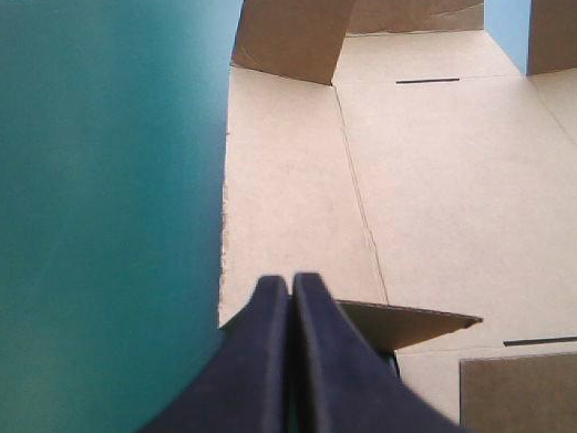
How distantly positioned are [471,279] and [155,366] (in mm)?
190

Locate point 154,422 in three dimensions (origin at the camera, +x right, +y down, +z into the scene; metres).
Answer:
(-0.016, 0.025, 0.069)

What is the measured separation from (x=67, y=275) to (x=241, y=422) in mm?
316

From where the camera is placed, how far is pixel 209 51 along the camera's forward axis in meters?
0.563

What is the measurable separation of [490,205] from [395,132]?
3.86 inches

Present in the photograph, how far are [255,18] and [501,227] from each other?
250 millimetres

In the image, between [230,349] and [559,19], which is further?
[559,19]

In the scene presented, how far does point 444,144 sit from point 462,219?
8.3cm

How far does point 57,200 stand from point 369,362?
369 millimetres

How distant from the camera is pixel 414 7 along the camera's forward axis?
553mm

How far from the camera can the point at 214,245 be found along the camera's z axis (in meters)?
0.368

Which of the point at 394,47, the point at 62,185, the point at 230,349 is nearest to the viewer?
the point at 230,349

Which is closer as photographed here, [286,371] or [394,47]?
[286,371]

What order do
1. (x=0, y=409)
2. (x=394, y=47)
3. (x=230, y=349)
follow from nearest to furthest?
(x=230, y=349) → (x=0, y=409) → (x=394, y=47)

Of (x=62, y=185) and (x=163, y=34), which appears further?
(x=163, y=34)

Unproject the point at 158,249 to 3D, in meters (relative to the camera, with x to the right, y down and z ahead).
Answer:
(-0.086, 0.022, 0.366)

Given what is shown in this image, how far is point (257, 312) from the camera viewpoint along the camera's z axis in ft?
0.323

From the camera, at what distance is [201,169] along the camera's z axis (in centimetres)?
42.4

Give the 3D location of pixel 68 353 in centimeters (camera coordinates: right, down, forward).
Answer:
(-12.2, 7.6, 31.3)

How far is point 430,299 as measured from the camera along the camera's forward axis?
1.074ft

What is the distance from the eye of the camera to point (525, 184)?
399 millimetres

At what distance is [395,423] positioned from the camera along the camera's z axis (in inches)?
2.65

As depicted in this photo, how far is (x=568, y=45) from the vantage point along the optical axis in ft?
1.644
